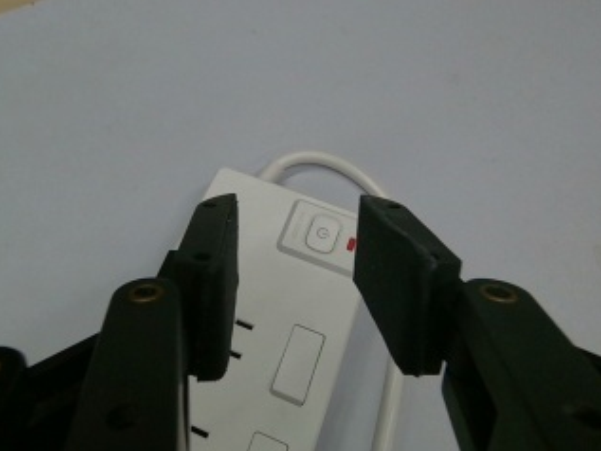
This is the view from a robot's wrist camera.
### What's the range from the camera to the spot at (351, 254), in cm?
19.0

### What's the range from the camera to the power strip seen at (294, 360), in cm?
16.8

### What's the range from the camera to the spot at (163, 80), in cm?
26.4

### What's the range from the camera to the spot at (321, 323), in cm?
17.7

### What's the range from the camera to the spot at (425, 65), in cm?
29.0

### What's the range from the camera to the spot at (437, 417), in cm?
18.8

